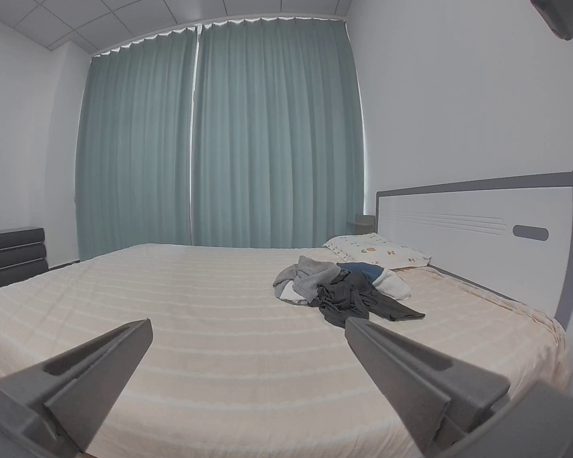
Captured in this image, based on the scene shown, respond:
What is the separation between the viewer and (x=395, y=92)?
1295 millimetres

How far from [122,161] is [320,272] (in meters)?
2.311

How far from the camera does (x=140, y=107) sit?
1.708 m

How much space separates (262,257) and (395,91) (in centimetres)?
153.0

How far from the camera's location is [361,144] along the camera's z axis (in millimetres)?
1956

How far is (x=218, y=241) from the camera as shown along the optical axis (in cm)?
194.8

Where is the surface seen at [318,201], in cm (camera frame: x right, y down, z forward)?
(31.1, -26.2, 199.5)

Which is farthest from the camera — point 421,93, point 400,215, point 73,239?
point 73,239

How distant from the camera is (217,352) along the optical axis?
421 mm

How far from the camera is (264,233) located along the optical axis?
6.479ft

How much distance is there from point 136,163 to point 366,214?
240.1 centimetres

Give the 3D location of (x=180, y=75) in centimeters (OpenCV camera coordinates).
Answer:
(-107.7, -166.6, 170.9)

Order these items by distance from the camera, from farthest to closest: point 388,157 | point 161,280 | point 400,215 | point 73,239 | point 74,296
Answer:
1. point 73,239
2. point 388,157
3. point 400,215
4. point 161,280
5. point 74,296

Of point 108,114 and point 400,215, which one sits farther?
point 108,114

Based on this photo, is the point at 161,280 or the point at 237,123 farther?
the point at 237,123

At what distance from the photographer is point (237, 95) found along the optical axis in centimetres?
179.8

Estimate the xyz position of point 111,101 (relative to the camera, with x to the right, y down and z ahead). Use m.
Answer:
(-1.997, -1.529, 1.652)

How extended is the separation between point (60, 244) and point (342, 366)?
294.0 centimetres

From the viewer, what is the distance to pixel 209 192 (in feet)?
6.188

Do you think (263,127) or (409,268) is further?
(263,127)

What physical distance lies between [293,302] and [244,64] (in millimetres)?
2262

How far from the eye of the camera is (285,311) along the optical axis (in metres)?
0.654

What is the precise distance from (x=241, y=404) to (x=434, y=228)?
3.869ft
